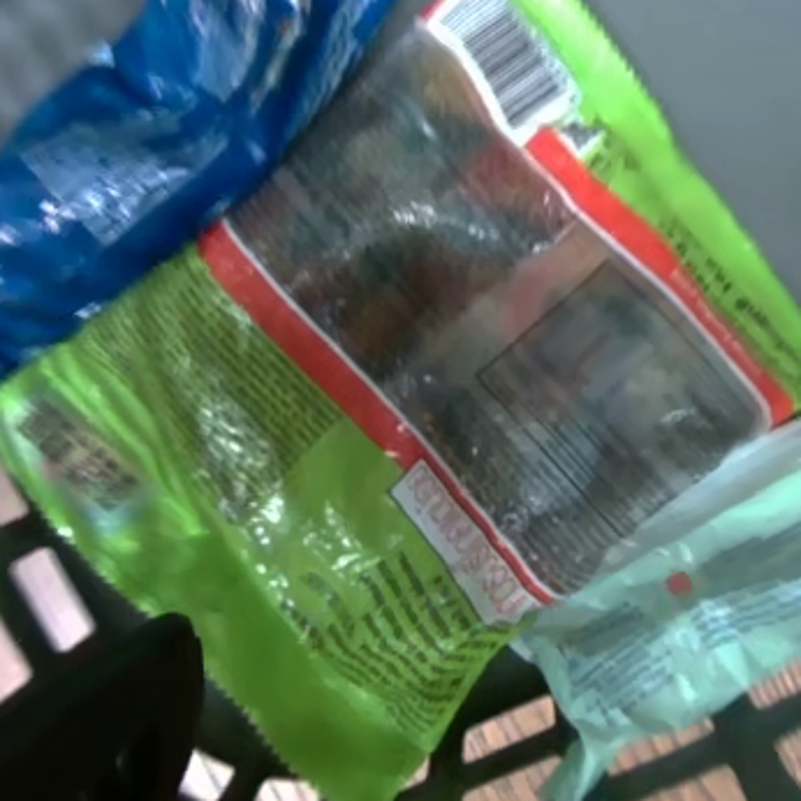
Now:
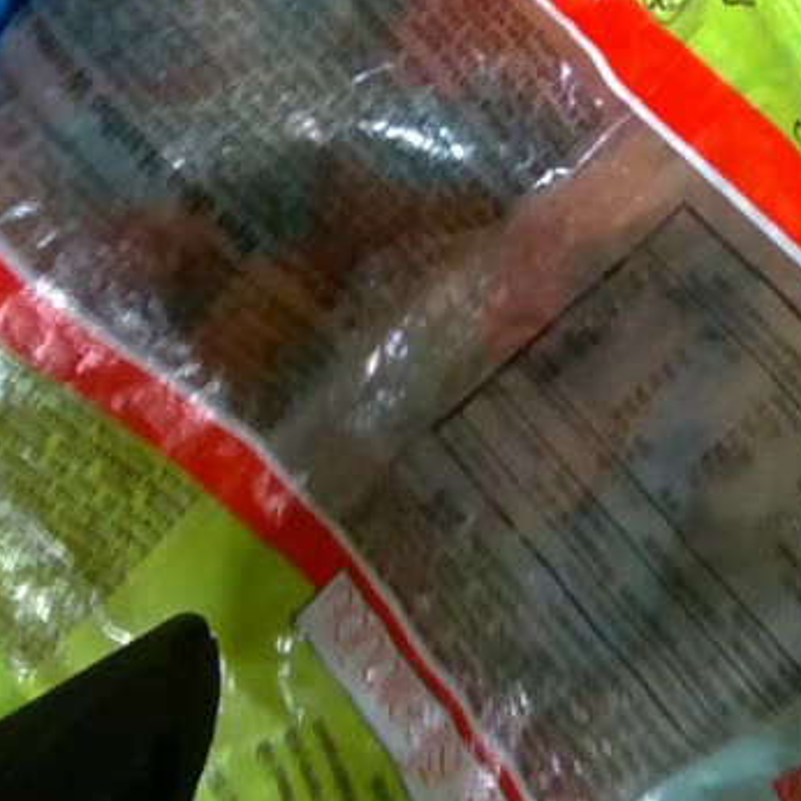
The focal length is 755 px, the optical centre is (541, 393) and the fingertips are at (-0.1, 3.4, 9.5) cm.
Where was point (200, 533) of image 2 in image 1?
[343, 435]
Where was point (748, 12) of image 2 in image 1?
[636, 173]
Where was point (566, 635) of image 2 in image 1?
[549, 479]
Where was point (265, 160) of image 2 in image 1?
[398, 234]
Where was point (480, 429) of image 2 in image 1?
[501, 375]
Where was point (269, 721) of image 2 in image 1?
[370, 555]
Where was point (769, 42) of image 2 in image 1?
[647, 187]
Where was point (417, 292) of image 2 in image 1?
[468, 306]
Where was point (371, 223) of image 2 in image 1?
[447, 269]
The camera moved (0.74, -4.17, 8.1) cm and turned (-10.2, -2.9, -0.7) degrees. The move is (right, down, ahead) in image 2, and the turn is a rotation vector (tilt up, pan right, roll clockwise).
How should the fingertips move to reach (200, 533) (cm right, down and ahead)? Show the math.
In image 1: (343, 435)
Lens distortion: small
Corrected for the turn = (343, 435) rotated by (10.2, 2.9, 0.7) degrees = (383, 298)
Shift in y = 298 − 533 = -235 px
Pixels from centre = 298 − 393 = -95 px
Depth = (focal length × move down − pixels from centre × move ahead) ÷ shift = (755 × (-4.17) − (-95) × 8.1) ÷ (-235) = (-3148.35 − (-769.5)) ÷ (-235) = -2378.85 ÷ (-235) = 10.1 cm
Right of the camera = (x − centre x) × depth ÷ focal length = (200 − 541) × 10.1 ÷ 755 = -4.6 cm
Down from the camera = (y − centre y) × depth ÷ focal length = (533 − 393) × 10.1 ÷ 755 = 1.9 cm
Offset = (right, down, depth) − fingertips = (-4.6, 1.9, 10.1) − (-0.1, 3.4, 9.5) = (-4.5, -1.5, 0.6) cm
Is that point where the fingertips would close? maybe
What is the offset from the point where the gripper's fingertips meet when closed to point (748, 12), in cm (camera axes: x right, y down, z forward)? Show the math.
In image 1: (636, 173)
Lens distortion: small
Corrected for the turn = (636, 173) rotated by (10.2, 2.9, 0.7) degrees = (687, 16)
Shift in x = 687 − 748 = -61 px
Pixels from centre = 687 − 541 = 146 px
Depth = (focal length × move right − pixels from centre × move ahead) ÷ shift = (755 × 0.74 − 146 × 8.1) ÷ (-61) = (558.7 − 1182.6) ÷ (-61) = -623.9 ÷ (-61) = 10.2 cm
Right of the camera = (x − centre x) × depth ÷ focal length = (748 − 541) × 10.2 ÷ 755 = 2.8 cm
Down from the camera = (y − centre y) × depth ÷ focal length = (12 − 393) × 10.2 ÷ 755 = -5.1 cm
Offset = (right, down, depth) − fingertips = (2.8, -5.1, 10.2) − (-0.1, 3.4, 9.5) = (2.9, -8.5, 0.7) cm
Is that point where the fingertips would close? no
